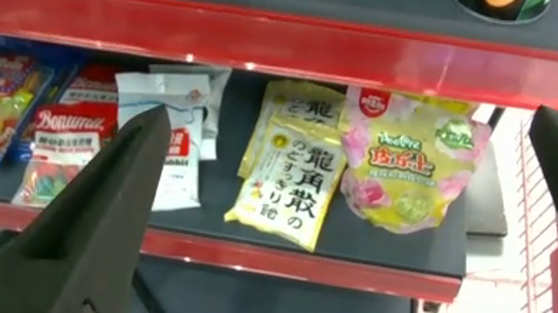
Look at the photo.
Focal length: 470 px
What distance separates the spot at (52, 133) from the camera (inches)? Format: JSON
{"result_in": 28.1}
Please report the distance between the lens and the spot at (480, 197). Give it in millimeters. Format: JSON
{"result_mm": 1196}
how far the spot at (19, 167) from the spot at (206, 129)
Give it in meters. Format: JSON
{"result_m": 0.282}
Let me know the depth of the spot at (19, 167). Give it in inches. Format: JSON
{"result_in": 28.4}
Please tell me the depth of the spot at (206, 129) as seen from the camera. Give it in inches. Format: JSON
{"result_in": 28.3}
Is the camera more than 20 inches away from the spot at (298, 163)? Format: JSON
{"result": true}
